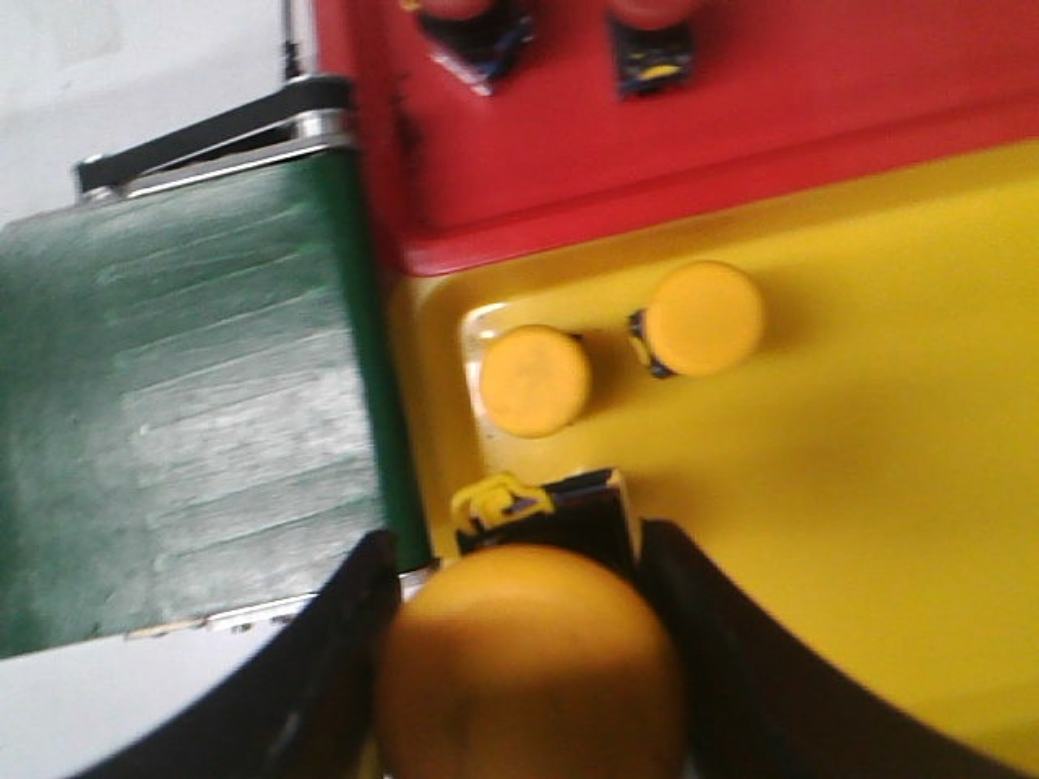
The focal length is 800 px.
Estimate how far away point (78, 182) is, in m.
0.305
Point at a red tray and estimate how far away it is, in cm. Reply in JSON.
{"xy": [814, 93], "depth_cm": 33.0}
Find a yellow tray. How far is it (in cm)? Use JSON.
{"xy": [853, 469], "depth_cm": 32.9}
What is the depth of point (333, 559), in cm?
27.7
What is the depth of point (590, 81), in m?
0.338
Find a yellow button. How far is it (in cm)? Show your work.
Location: (536, 372)
Opposite edges: (534, 325), (534, 437)
Size in the image = 437 − 325 = 112 px
Real size ≈ 3.7 cm
Distance = focal length × real size / size in the image = 800 × 3.7 / 112 = 26.4 cm
